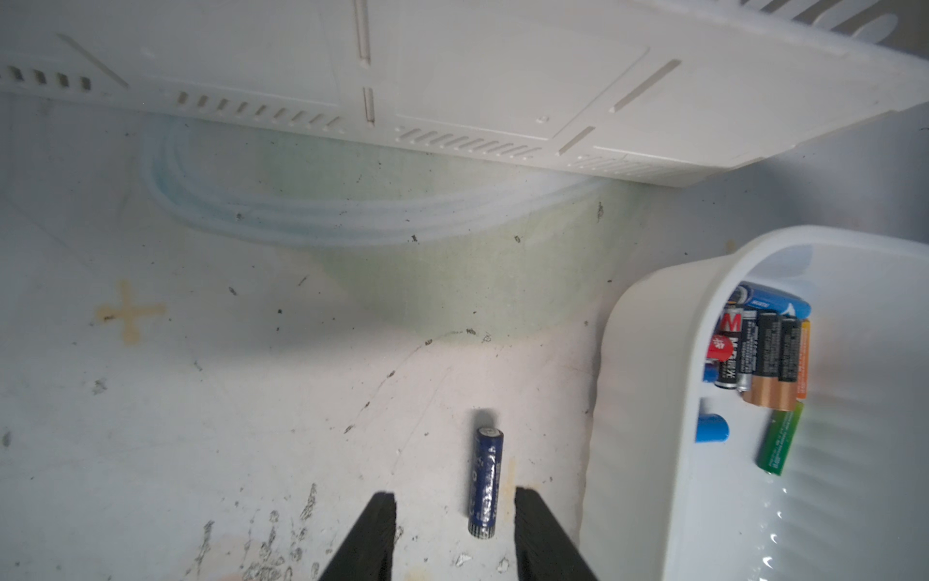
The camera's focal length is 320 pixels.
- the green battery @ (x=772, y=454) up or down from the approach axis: down
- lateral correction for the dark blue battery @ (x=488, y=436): right
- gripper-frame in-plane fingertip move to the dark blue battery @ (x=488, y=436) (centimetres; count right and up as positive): (+1.5, -3.2)
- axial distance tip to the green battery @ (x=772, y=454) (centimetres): 7.0
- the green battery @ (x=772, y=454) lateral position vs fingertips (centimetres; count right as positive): +18.5
